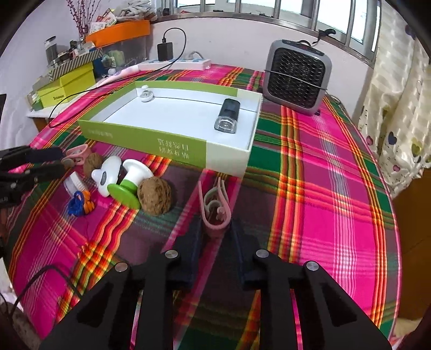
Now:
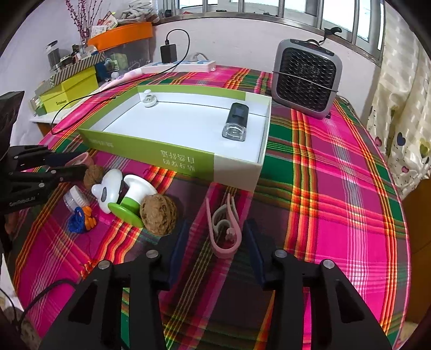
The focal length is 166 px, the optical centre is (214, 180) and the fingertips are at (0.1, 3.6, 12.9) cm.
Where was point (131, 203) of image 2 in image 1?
[129, 185]
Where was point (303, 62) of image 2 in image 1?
[294, 61]
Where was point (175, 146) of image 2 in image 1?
[171, 134]
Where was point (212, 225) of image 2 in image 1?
[203, 205]
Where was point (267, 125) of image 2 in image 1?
[256, 119]
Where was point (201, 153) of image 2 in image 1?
[195, 140]
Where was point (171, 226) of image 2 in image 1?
[165, 205]
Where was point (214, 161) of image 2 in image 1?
[206, 148]
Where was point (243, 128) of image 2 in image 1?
[234, 121]
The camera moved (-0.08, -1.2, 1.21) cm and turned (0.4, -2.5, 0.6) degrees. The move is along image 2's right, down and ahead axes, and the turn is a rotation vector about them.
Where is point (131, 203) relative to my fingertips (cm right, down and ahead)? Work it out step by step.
Match in image 1: (129, 185)
Lens distortion: too large to triangulate
Depth ≈ 11.3 cm
Right of the camera ≈ -6.2 cm
Down from the camera ≈ 1.7 cm
From the fingertips = (right, down, depth) - fingertips = (-6.2, 1.7, 11.3) - (0.1, 3.6, 12.9) = (-6.3, -1.9, -1.6) cm
If I closed now, would that point be between the fingertips? no
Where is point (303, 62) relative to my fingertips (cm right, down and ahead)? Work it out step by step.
Match in image 1: (294, 61)
Lens distortion: too large to triangulate
Depth ≈ 18.3 cm
Right of the camera ≈ 14.1 cm
Down from the camera ≈ -18.7 cm
From the fingertips = (right, down, depth) - fingertips = (14.1, -18.7, 18.3) - (0.1, 3.6, 12.9) = (14.0, -22.3, 5.4) cm
If I closed now, would that point be between the fingertips? no
